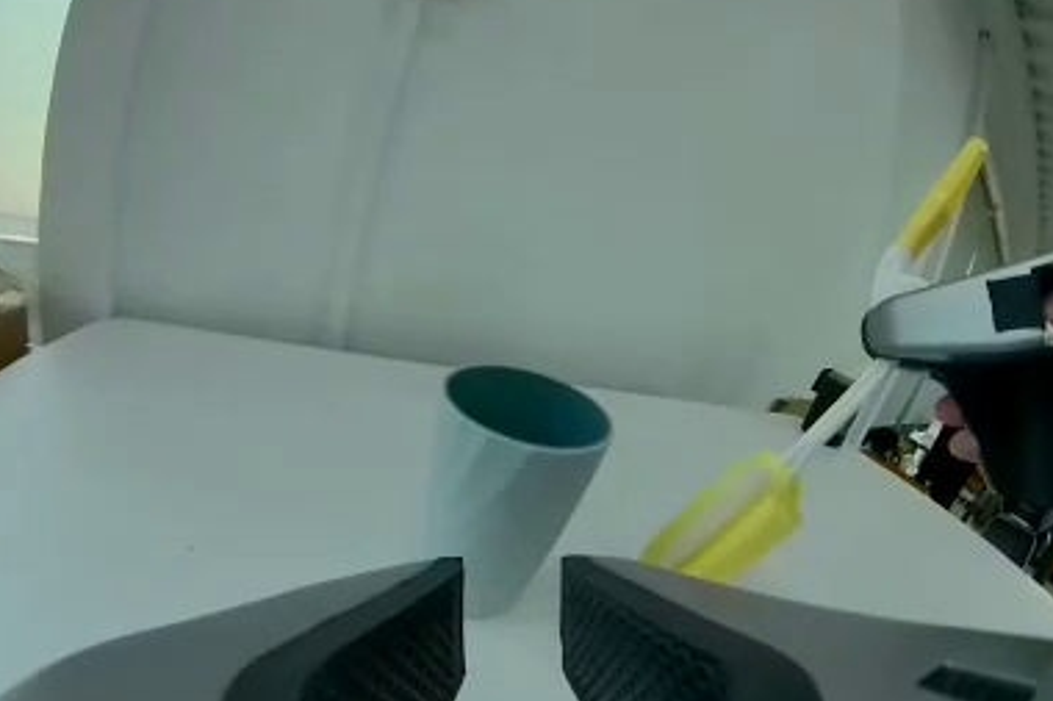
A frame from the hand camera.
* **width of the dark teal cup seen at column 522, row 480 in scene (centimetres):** 6.1
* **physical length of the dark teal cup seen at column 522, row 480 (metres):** 0.128
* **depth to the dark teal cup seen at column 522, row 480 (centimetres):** 15.9
